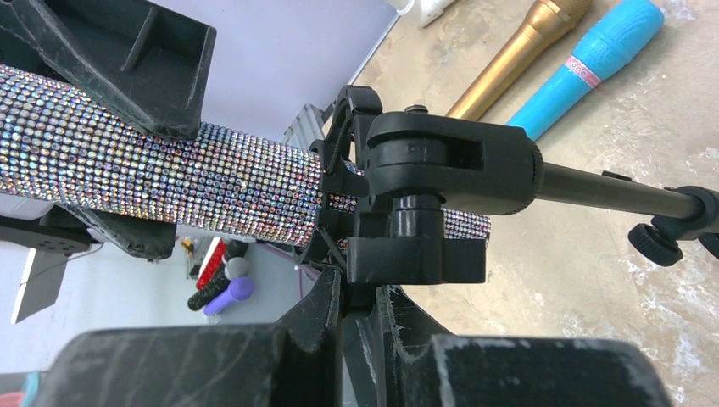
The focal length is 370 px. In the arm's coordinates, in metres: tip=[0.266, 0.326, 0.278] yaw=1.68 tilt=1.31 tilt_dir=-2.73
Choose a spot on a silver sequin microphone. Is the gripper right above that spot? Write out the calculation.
Silver sequin microphone: pixel (228, 182)
Going straight down, the gripper lands at: (590, 312)
Gap right in the image ≈ -0.003 m
Gap up in the image ≈ 0.024 m
Image right, in the arm's axes = (cos(yaw), sin(yaw)) = (cos(1.68), sin(1.68)) = (-0.109, 0.994)
Image up, in the arm's axes = (-sin(yaw), cos(yaw)) = (-0.994, -0.109)
Move = gap right · image right + gap up · image up = -0.003 · (-0.109, 0.994) + 0.024 · (-0.994, -0.109) = (-0.024, -0.006) m
Goal = tip + move = (0.266, 0.326) + (-0.024, -0.006) = (0.242, 0.320) m
Distance to move = √((-0.024)² + (-0.006)²) = 0.025 m
Lined up (within 0.02 m)? 0.025 ≥ 0.02, so no
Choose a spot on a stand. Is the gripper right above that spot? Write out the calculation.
Stand: pixel (437, 161)
Going straight down, the gripper lands at: (590, 312)
Gap right in the image ≈ 0.056 m (measured in the arm's xy plane; from this camera angle, the point appears left of the landing spot)
Gap up in the image ≈ 0.022 m
Image right, in the arm's axes = (cos(yaw), sin(yaw)) = (cos(1.68), sin(1.68)) = (-0.109, 0.994)
Image up, in the arm's axes = (-sin(yaw), cos(yaw)) = (-0.994, -0.109)
Move = gap right · image right + gap up · image up = 0.056 · (-0.109, 0.994) + 0.022 · (-0.994, -0.109) = (-0.028, 0.053) m
Goal = tip + move = (0.266, 0.326) + (-0.028, 0.053) = (0.238, 0.379) m
Distance to move = √((-0.028)² + 0.053²) = 0.060 m
Lined up (within 0.02 m)? 0.060 ≥ 0.02, so no
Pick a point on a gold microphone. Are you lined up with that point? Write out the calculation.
Gold microphone: pixel (553, 17)
Going straight down, the gripper lands at: (590, 312)
Gap right in the image ≈ 0.038 m (measured in the arm's xy plane; from this camera angle, the point appears left of the landing spot)
Gap up in the image ≈ 0.270 m
Image right, in the arm's axes = (cos(yaw), sin(yaw)) = (cos(1.68), sin(1.68)) = (-0.109, 0.994)
Image up, in the arm's axes = (-sin(yaw), cos(yaw)) = (-0.994, -0.109)
Move = gap right · image right + gap up · image up = 0.038 · (-0.109, 0.994) + 0.270 · (-0.994, -0.109) = (-0.273, 0.008) m
Goal = tip + move = (0.266, 0.326) + (-0.273, 0.008) = (-0.007, 0.334) m
Distance to move = √((-0.273)² + 0.008²) = 0.273 m
Lined up (within 0.02 m)? 0.273 ≥ 0.02, so no
